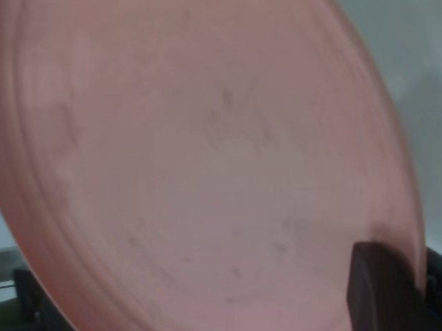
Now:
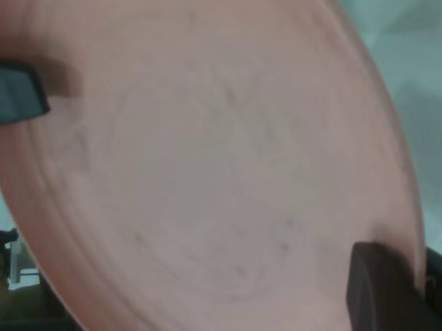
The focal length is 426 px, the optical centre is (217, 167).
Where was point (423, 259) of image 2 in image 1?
on the gripper
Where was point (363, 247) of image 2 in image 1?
on the gripper
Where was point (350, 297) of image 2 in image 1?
on the gripper
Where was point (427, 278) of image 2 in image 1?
on the gripper
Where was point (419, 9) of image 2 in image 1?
out of view
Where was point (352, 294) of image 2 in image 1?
on the gripper
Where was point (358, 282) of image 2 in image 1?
on the gripper
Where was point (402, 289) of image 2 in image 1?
on the gripper
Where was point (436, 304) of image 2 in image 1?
on the gripper
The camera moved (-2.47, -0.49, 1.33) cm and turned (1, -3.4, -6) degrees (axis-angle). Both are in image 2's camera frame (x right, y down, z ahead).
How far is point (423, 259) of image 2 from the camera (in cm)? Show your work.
Match in image 1: it moves with the camera, so can't triangulate
Depth ≈ 10.9 cm
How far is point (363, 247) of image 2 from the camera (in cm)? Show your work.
Match in image 1: it moves with the camera, so can't triangulate
Depth ≈ 11.9 cm
